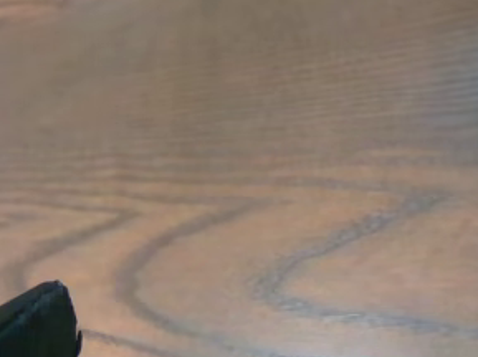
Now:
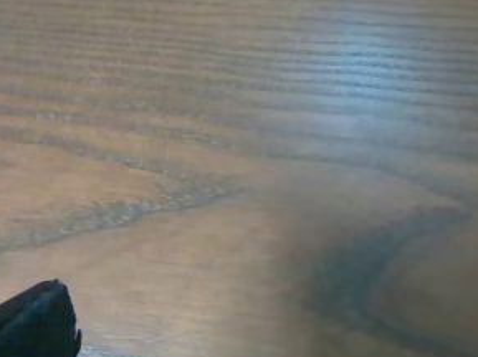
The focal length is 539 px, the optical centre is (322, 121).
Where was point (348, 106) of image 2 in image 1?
out of view
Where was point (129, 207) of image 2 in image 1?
[375, 218]
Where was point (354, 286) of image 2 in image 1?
out of view
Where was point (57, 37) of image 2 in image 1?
[291, 106]
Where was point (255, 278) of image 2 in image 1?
[475, 255]
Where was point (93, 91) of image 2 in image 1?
[327, 141]
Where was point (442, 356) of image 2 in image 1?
out of view
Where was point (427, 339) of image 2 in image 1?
out of view
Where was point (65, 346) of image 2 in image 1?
on the gripper
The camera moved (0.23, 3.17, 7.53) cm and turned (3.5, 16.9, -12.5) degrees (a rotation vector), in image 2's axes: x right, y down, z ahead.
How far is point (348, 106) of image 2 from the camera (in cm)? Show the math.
Match in image 1: out of view, so can't triangulate
Depth ≈ 20.4 cm
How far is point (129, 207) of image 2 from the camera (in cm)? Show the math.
Match in image 1: (375, 218)
Lens distortion: small
With the camera's turn undone = (375, 218) rotated by (-3.5, -16.9, 12.5) degrees = (188, 247)
Parallax in x = 188 - 129 = 59 px
Pixels from centre = 188 - 322 = -134 px
Depth = (focal length × move right - pixels from centre × move ahead) / parallax = (539 × 0.23 - (-134) × 7.53) / 59 = (123.97 - (-1009.02)) / 59 = 1132.99 / 59 = 19.2 cm
